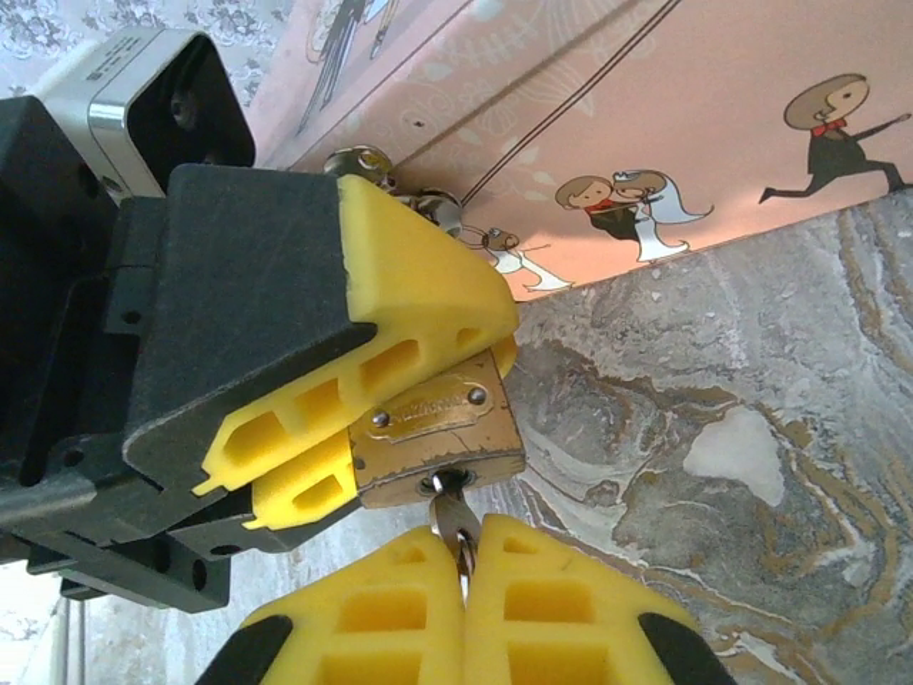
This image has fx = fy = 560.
Is the padlock at pixel (435, 428) sitting more than 50mm off the gripper's centerline? Answer yes or no. no
What displacement of the padlock at pixel (435, 428), in camera-frame left/right, up/down and forward/back, would make it coincide with the key at pixel (454, 511)? Give it in millimetres. Count left and down and forward as positive. [-3, 12, -4]
